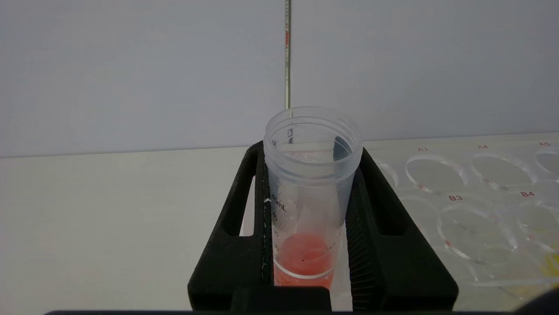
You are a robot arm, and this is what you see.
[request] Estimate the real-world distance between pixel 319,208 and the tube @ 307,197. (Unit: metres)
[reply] 0.007 m.
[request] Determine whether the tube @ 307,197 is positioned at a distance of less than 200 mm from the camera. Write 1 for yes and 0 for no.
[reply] 1
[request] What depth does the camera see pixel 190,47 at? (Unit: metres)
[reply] 0.214 m.
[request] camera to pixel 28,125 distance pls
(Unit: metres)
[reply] 0.249 m.
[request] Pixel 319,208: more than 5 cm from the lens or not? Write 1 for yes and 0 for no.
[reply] 1
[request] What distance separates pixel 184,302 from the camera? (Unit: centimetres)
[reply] 16.7 cm.
